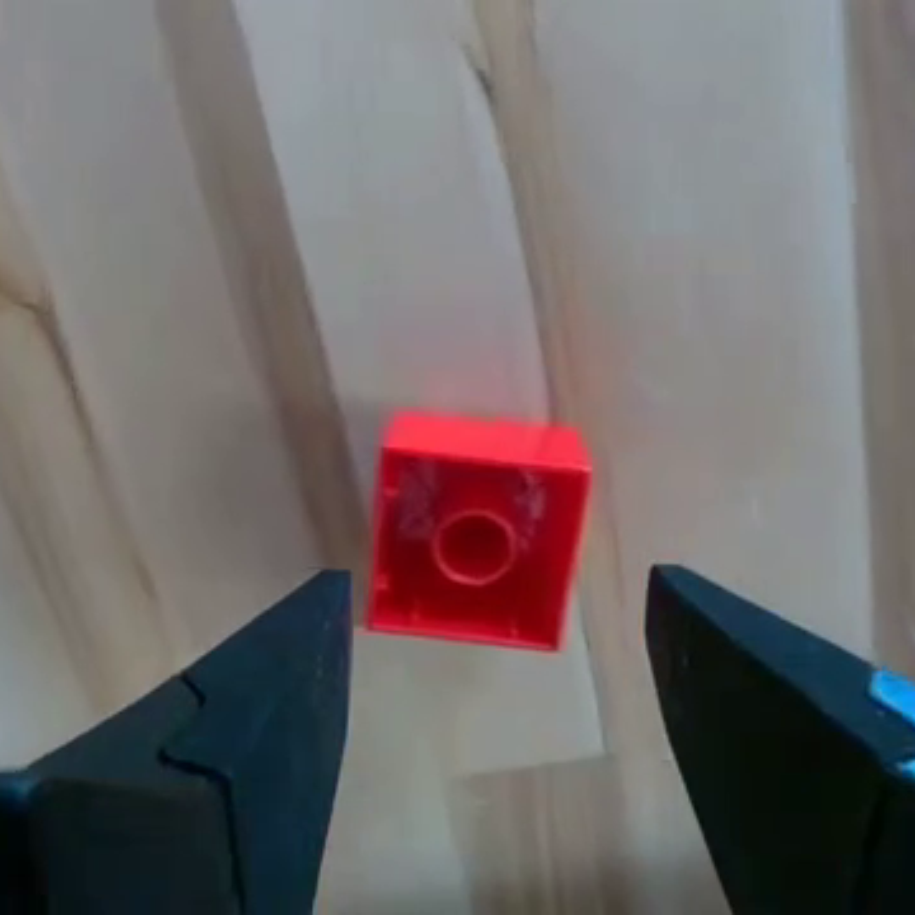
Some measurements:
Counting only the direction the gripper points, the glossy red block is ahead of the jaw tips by 1.9 cm.
